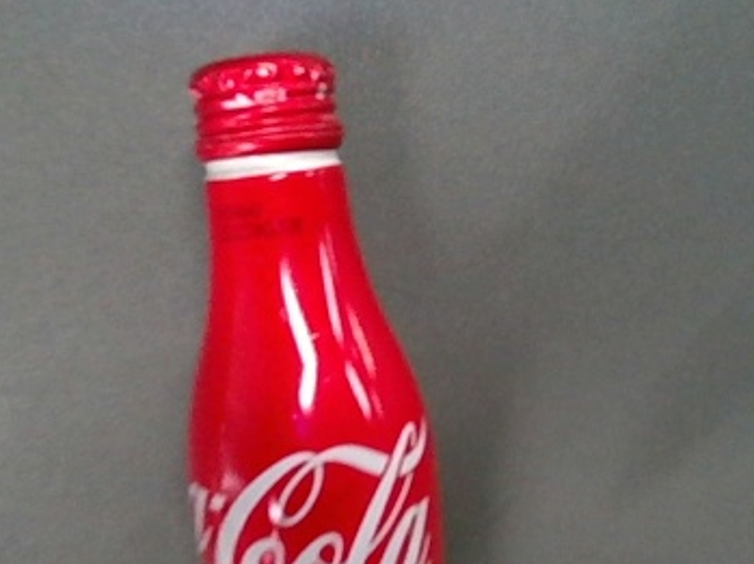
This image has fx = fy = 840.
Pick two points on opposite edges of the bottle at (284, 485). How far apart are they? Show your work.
Physical span ≈ 4.7 cm
Edges: (190, 494), (437, 472)
Apparent span = √((437 − 190)² + (494 − 472)²) = 248 px
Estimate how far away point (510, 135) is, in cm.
18.6
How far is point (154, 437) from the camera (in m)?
0.20
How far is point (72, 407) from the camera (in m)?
0.19
